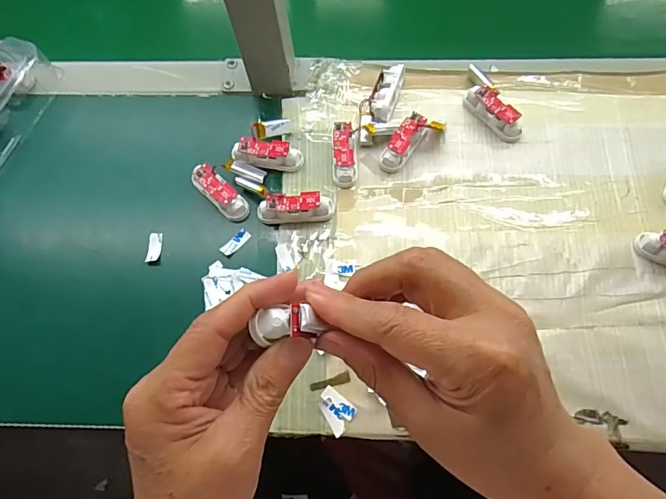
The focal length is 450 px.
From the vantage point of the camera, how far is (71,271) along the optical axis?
0.376 metres

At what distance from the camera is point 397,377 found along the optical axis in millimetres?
202

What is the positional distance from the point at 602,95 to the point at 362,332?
1.213 feet

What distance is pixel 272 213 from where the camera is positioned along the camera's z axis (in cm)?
37.8

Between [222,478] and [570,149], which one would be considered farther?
[570,149]

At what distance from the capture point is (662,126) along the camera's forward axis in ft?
1.322

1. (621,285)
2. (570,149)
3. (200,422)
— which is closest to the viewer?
(200,422)

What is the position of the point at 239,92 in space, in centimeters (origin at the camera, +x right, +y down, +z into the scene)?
(-9.0, -15.3, 44.2)

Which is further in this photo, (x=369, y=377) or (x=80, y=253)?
(x=80, y=253)

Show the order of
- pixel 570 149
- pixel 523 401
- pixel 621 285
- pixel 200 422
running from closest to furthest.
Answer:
pixel 523 401, pixel 200 422, pixel 621 285, pixel 570 149

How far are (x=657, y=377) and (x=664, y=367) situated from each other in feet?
0.036

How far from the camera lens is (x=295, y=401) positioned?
330 mm

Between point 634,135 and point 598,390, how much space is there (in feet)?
0.758

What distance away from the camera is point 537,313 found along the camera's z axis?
0.344 m

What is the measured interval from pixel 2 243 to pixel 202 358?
29.1cm

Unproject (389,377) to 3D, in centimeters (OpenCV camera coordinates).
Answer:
(2.6, 5.7, 20.2)

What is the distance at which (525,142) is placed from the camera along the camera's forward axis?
40.5 cm

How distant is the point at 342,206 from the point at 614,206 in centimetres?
22.7

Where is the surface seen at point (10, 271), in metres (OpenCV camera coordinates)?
(-0.263, 0.018, 0.374)

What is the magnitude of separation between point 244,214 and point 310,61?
0.174 meters

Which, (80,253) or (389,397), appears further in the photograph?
(80,253)

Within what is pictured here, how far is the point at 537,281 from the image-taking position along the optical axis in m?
0.351

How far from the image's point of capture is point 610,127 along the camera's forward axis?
40.4 centimetres
